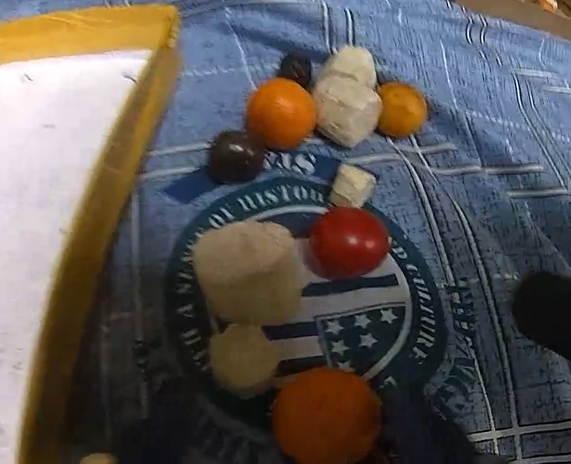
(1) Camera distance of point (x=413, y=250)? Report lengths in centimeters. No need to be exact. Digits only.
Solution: 18
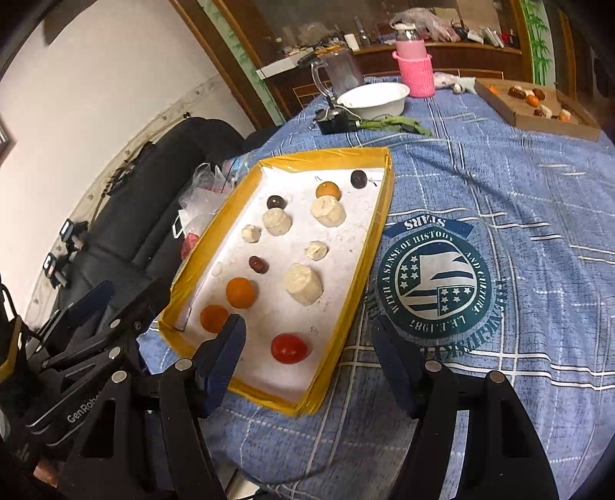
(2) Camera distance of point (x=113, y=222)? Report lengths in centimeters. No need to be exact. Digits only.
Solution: 73
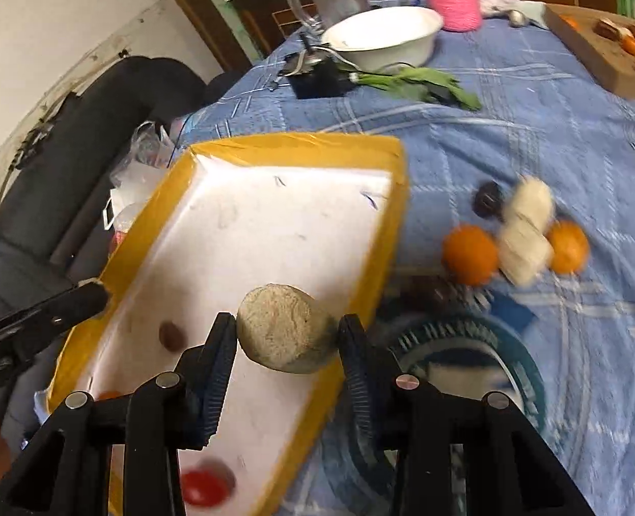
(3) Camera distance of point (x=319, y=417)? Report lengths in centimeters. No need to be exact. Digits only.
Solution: 15
